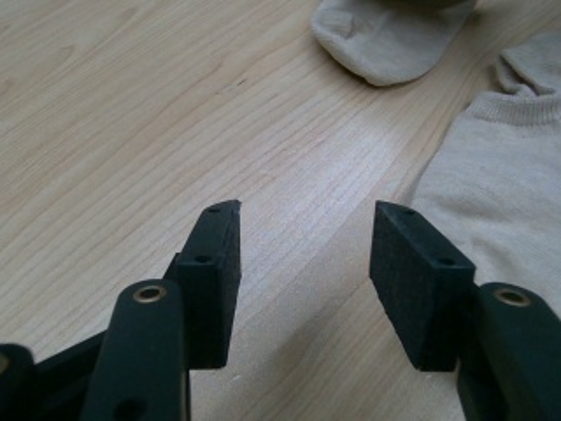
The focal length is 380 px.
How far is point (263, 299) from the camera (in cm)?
14.3
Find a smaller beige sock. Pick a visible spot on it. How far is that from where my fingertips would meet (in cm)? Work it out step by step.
Where the fingertips would meet: at (304, 217), depth ≈ 11.2 cm
Smaller beige sock: at (386, 37), depth ≈ 21.0 cm
Ahead = object depth − fingertip depth = 21.0 − 11.2 = 9.8 cm
Right of the fingertips ≈ 5.5 cm
Down from the fingertips ≈ -9.8 cm
Distance = √(ahead² + right² + down²) = √(9.8² + 5.5² + (-9.8)²) = 14.9 cm
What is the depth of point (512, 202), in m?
0.145
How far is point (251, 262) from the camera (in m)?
0.151
